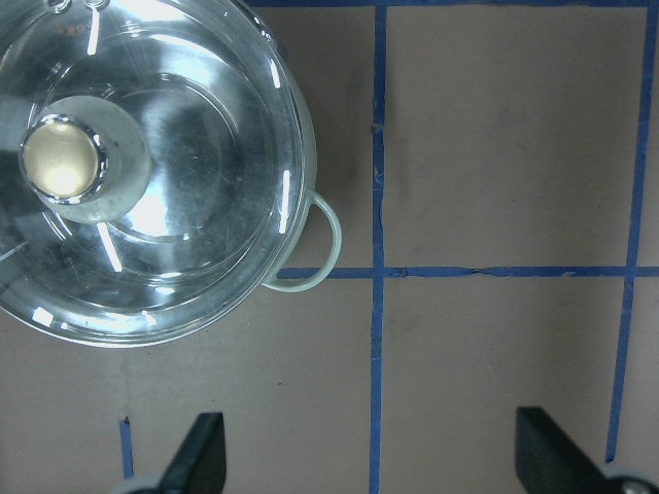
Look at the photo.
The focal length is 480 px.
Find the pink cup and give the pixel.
can't see any pink cup

The surface at <280, 278> is how far from the surface at <285, 317>? In centimetres, please. Leave out the unit.
3.8

Find the lid. Give the pixel, then the depth in centimetres.
<197, 216>, 38.1 cm

